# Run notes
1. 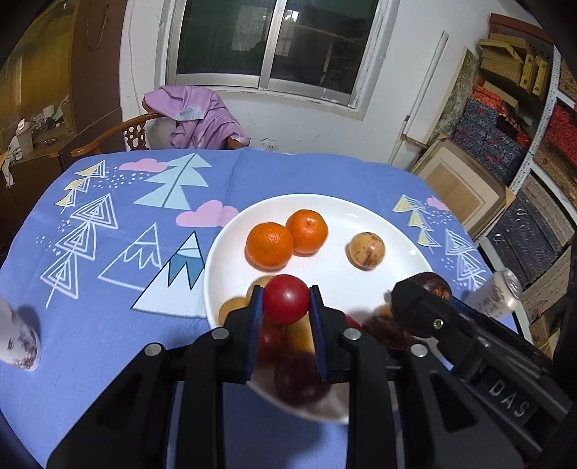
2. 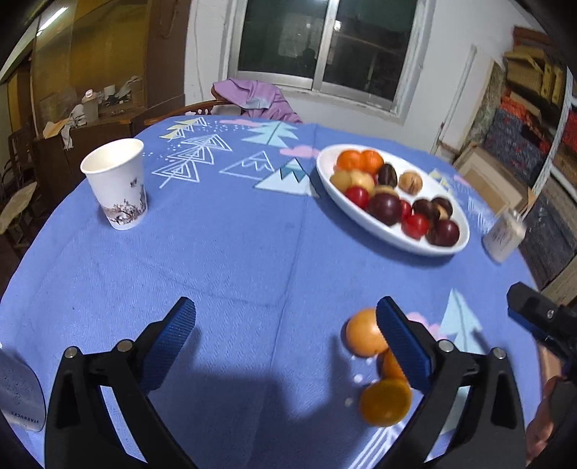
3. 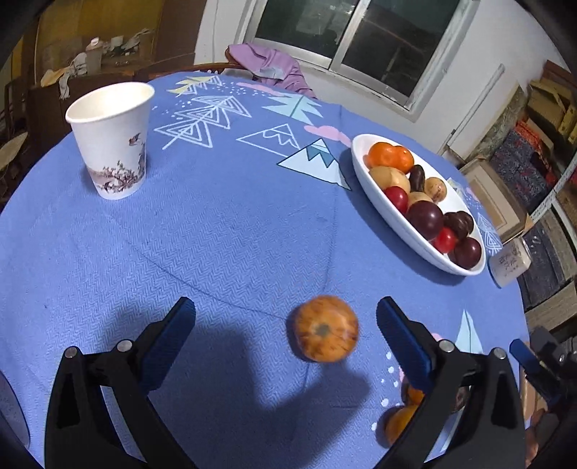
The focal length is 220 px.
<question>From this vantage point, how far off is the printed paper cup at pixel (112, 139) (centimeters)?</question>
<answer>The depth is 10.5 centimetres.</answer>
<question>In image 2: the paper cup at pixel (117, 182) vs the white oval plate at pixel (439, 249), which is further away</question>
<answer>That would be the white oval plate.</answer>
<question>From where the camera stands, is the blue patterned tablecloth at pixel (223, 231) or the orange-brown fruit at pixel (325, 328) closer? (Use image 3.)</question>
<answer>The nearer one is the orange-brown fruit.</answer>
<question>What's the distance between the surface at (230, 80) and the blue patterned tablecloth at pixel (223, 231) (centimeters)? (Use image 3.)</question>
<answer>roughly 38.9 centimetres</answer>
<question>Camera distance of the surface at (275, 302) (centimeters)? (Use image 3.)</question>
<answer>About 14.4 centimetres.</answer>
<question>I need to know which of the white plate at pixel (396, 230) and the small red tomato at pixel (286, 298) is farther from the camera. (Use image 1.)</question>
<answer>Looks like the white plate.</answer>
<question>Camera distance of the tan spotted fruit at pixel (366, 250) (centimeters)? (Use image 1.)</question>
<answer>Approximately 23.4 centimetres.</answer>
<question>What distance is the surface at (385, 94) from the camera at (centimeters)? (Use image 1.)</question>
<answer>I'd estimate 98.0 centimetres.</answer>
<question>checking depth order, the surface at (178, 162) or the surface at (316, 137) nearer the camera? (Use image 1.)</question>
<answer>Going with the surface at (178, 162).</answer>
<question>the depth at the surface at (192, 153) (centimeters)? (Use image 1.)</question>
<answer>It's roughly 36.3 centimetres from the lens.</answer>
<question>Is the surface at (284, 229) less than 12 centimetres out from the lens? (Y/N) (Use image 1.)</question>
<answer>N</answer>
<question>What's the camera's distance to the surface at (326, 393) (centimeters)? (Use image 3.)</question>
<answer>Around 11.4 centimetres.</answer>
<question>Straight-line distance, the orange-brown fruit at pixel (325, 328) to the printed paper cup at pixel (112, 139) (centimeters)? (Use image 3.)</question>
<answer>I'd say 18.0 centimetres.</answer>
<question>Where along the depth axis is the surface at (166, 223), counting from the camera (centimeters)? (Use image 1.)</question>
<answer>About 24.6 centimetres from the camera.</answer>
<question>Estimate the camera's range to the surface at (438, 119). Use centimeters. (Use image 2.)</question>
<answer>104.9 centimetres from the camera.</answer>
